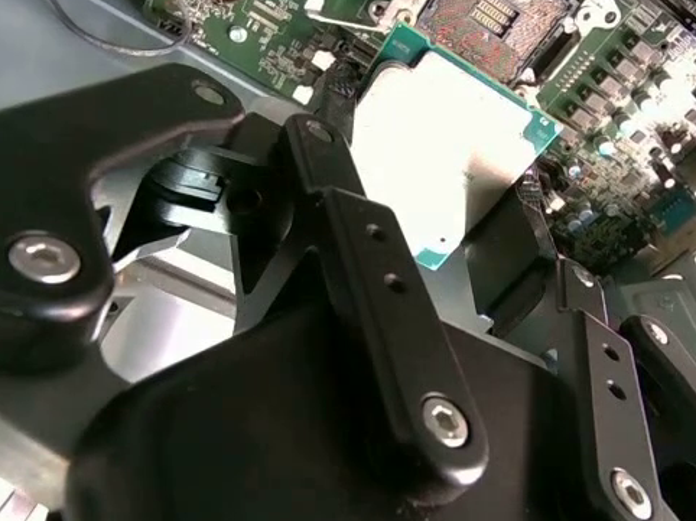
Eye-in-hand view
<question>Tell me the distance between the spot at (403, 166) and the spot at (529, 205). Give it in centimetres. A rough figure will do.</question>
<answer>4 cm</answer>
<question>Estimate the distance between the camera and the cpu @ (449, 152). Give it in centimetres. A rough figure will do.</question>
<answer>15 cm</answer>
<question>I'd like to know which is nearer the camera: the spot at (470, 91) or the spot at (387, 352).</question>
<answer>The spot at (387, 352)</answer>
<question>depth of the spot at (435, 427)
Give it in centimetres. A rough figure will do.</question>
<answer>7 cm</answer>
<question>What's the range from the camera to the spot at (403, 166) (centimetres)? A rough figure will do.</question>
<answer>15 cm</answer>
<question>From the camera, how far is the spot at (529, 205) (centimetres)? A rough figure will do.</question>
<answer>15 cm</answer>
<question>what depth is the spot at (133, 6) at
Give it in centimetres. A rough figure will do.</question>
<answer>29 cm</answer>
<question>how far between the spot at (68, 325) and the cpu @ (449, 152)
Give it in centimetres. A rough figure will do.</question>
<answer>11 cm</answer>
